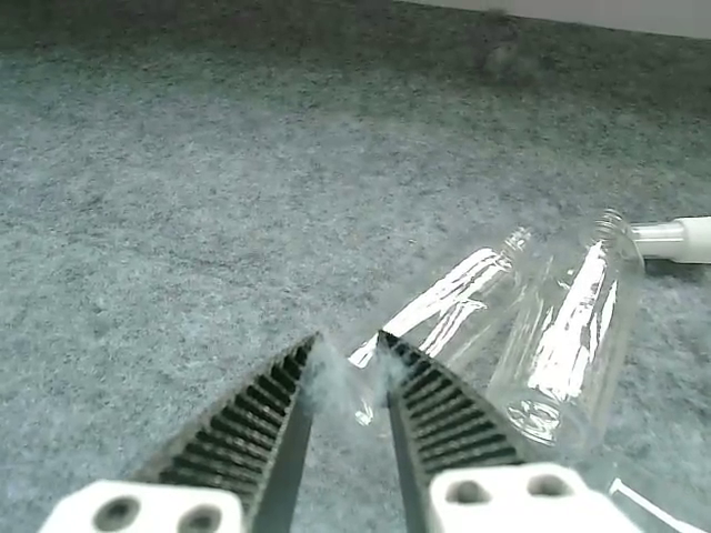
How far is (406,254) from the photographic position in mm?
254

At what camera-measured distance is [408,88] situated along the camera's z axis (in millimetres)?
342

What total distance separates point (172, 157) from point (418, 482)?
0.882 ft

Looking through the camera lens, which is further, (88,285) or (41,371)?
(88,285)

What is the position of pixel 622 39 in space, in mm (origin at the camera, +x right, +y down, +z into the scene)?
(198, -169, 373)

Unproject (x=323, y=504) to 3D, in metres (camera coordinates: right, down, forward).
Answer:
(-0.012, 0.087, 0.184)

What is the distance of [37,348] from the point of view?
0.23 meters

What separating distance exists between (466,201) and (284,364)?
183 millimetres

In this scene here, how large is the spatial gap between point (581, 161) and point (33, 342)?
302 mm

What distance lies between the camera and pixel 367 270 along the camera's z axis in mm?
248

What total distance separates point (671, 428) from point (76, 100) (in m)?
0.39

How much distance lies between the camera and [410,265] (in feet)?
0.82

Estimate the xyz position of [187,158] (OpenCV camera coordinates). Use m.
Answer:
(-0.101, -0.065, 0.302)

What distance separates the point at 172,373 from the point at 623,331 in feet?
0.66

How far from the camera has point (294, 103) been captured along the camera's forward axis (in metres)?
0.33

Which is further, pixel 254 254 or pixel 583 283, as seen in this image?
pixel 254 254

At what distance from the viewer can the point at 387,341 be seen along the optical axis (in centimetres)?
13.1

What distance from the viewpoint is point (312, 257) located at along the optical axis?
25.4cm

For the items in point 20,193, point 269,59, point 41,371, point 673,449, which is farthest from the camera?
point 269,59

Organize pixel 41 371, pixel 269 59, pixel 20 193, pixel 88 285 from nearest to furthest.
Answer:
pixel 41 371
pixel 88 285
pixel 20 193
pixel 269 59

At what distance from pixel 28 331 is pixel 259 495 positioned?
202 mm

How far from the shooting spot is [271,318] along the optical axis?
233 millimetres

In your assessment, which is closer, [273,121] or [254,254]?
[254,254]
